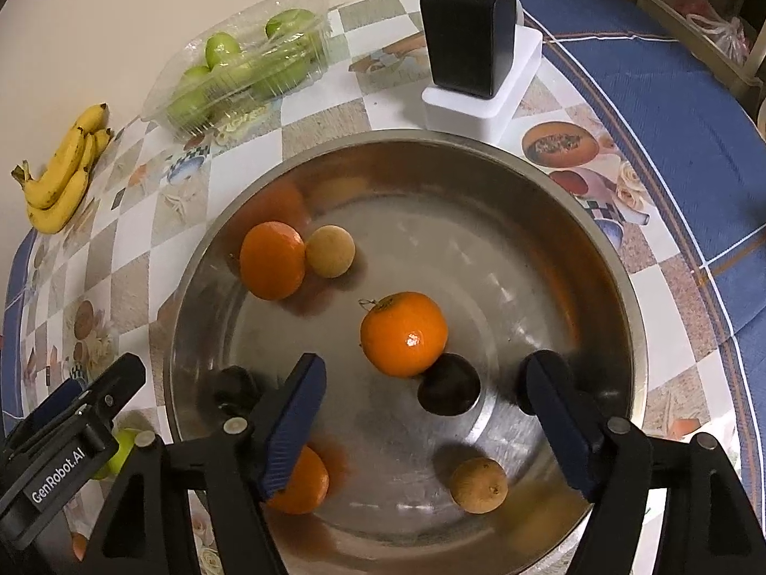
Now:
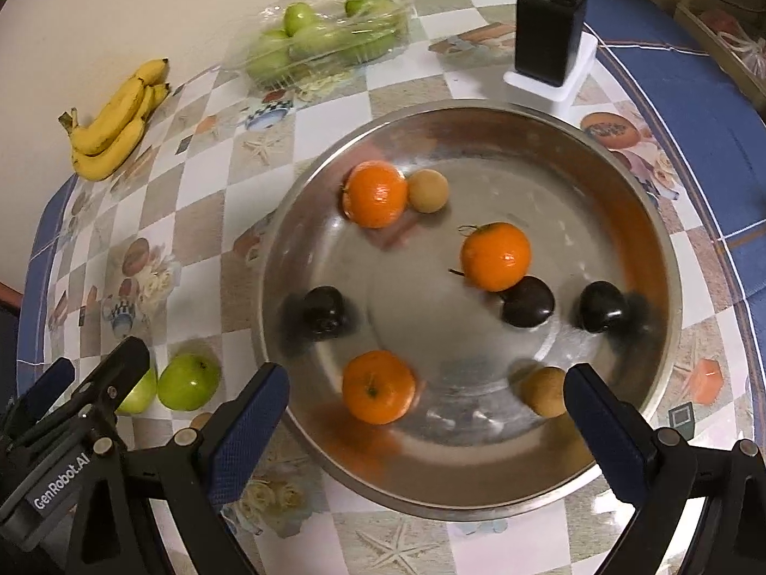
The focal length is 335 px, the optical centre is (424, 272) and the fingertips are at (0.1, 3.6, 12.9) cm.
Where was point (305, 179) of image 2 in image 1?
[204, 245]
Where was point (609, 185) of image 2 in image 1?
[548, 221]
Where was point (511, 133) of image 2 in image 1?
[426, 167]
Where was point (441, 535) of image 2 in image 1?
out of view
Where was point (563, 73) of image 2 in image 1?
[490, 81]
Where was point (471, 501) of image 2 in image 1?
out of view
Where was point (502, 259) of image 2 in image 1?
[404, 342]
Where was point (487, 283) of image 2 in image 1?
[391, 370]
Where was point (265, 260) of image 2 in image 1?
[172, 337]
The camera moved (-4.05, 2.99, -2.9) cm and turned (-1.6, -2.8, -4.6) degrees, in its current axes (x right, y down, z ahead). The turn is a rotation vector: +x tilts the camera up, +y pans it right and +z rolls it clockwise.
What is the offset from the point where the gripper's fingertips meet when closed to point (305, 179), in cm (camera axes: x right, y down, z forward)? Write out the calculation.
Same point in image 1: (204, 245)
Lens distortion: too large to triangulate
Estimated depth ≈ 19.0 cm
Right of the camera ≈ -7.3 cm
Down from the camera ≈ -5.7 cm
Offset = (right, down, depth) - fingertips = (-7.3, -5.7, 19.0) - (0.1, 3.6, 12.9) = (-7.4, -9.3, 6.1) cm
If I closed now, would that point be between the fingertips? no
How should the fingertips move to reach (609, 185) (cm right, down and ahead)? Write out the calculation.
Same point in image 1: (548, 221)
Lens distortion: too large to triangulate
Estimated depth ≈ 17.0 cm
Right of the camera ≈ 10.9 cm
Down from the camera ≈ -5.1 cm
Offset = (right, down, depth) - fingertips = (10.9, -5.1, 17.0) - (0.1, 3.6, 12.9) = (10.8, -8.7, 4.1) cm
If I closed now, would that point be between the fingertips? no
